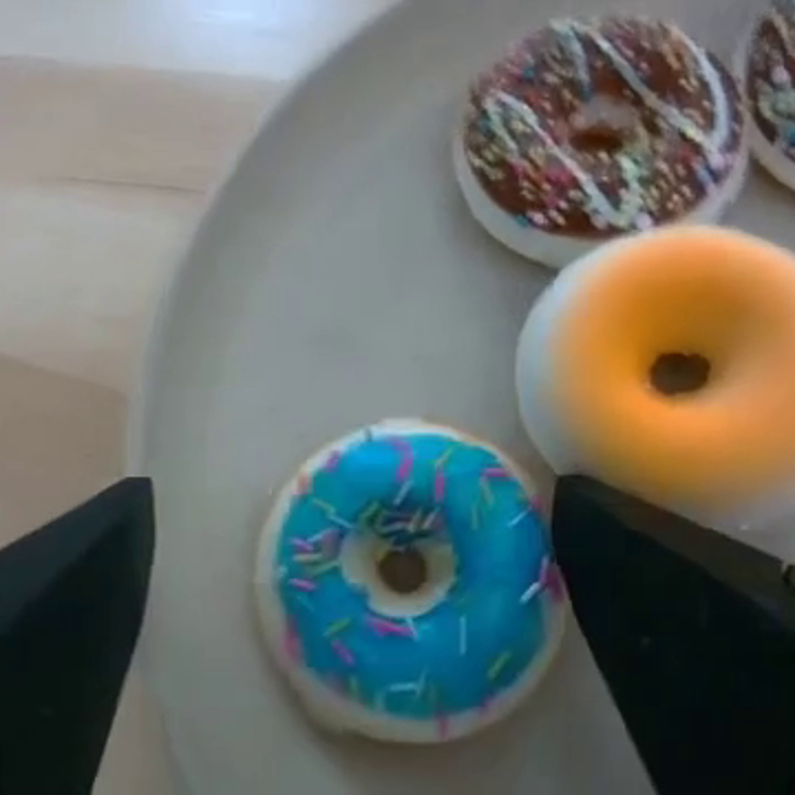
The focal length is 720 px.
Question: Cutting the photo along a vertical line between the orange donut seen at 727,444 and the blue-iced donut seen at 411,597, which half, left or right, would the orange donut seen at 727,444 end up in?
Answer: right

Question: Suppose the picture is spun 180°: on which side of the orange donut seen at 727,444 does the blue-iced donut seen at 411,597 land, left or right?
Answer: right

Question: Reading the image from its top edge downward, does the blue-iced donut seen at 411,597 come before the orange donut seen at 727,444?
Answer: no

Question: To drag a selection box from the center of the blue-iced donut seen at 411,597 to the center of the orange donut seen at 727,444 in top-origin pixel coordinates, would the y displacement be positive or negative?
Answer: negative

